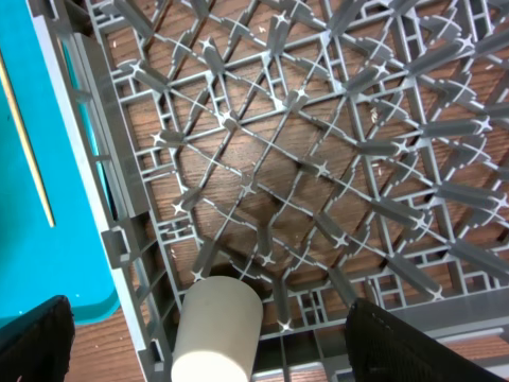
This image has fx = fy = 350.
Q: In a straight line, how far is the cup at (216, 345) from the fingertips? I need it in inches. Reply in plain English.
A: The distance from the fingertips to the cup at (216, 345) is 7 in.
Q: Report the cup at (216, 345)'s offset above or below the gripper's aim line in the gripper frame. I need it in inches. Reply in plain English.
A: The up/down move of the end effector in its own frame that lines it up with the cup at (216, 345) is 5 in down.
